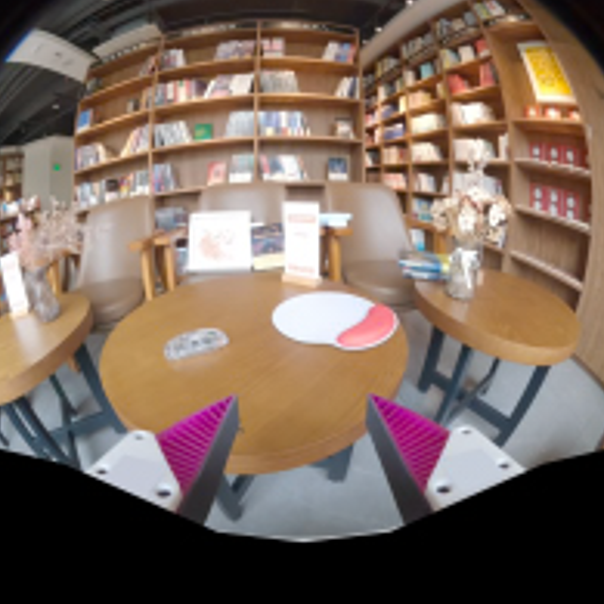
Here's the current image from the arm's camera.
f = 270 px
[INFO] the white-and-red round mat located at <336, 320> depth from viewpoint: 54 centimetres
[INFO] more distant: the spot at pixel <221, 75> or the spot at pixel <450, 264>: the spot at pixel <221, 75>
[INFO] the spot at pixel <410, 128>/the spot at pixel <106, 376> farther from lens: the spot at pixel <410, 128>
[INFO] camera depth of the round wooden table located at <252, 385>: 37 centimetres
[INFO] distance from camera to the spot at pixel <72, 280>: 122 centimetres
